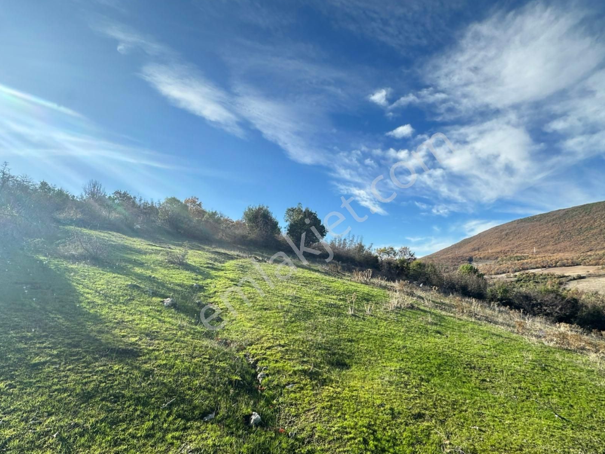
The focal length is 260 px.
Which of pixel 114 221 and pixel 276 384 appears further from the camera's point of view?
pixel 114 221

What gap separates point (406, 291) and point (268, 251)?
61.6 ft

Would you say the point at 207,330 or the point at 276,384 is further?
the point at 207,330

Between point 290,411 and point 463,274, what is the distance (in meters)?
24.6

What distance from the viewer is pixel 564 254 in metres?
42.1

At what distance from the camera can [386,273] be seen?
27521 millimetres

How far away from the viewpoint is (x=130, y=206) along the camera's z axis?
33.6m

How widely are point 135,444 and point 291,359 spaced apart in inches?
145

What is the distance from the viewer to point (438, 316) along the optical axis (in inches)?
474

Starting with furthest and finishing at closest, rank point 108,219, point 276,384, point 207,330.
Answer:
point 108,219 → point 207,330 → point 276,384

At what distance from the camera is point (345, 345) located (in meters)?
8.14

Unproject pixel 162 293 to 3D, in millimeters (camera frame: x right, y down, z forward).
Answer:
(-5305, 2737, 10798)

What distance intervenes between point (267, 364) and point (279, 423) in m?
1.95

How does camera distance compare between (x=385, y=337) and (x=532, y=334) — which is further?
(x=532, y=334)

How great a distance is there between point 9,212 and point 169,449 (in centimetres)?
2160

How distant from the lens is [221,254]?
23.5 meters

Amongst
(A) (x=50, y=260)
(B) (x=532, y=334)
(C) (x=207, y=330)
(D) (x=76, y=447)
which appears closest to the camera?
(D) (x=76, y=447)

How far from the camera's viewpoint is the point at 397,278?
26283 millimetres

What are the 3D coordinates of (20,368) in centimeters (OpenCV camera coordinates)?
(-531, 278, 557)

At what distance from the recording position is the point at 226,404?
5142 millimetres

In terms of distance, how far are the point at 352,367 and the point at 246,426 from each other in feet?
10.8

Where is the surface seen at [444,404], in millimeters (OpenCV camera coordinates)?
(3255, 4075, 5245)

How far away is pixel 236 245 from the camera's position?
33.1 m
